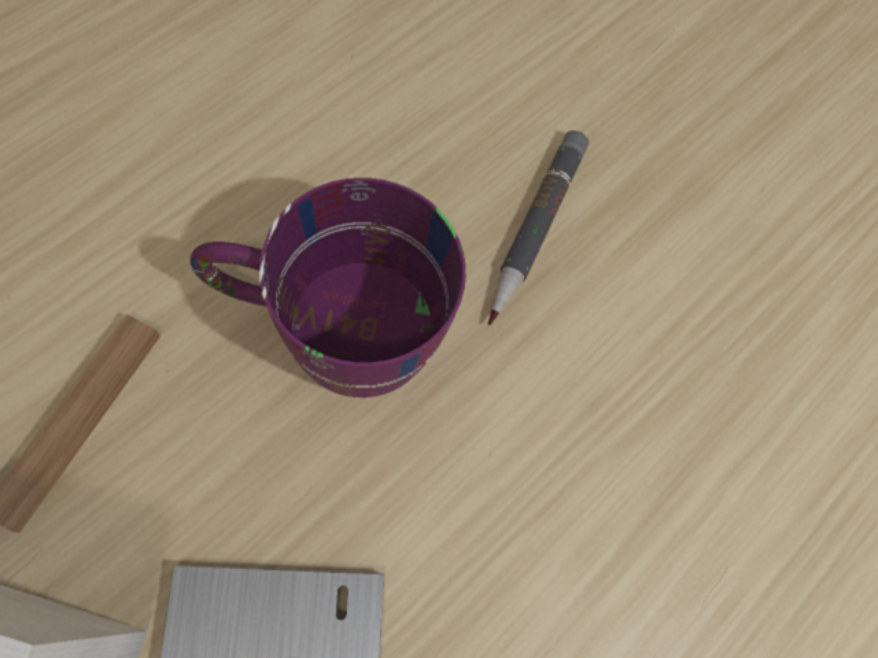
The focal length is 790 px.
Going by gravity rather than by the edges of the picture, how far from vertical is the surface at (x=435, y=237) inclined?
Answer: 3°
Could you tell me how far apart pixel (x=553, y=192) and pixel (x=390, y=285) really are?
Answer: 0.11 metres
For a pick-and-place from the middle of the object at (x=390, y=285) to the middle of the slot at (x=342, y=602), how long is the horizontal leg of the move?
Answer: 0.14 metres
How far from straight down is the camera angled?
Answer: 20°
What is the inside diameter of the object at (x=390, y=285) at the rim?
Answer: 0.09 metres
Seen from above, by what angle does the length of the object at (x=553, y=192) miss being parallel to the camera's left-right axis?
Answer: 65°
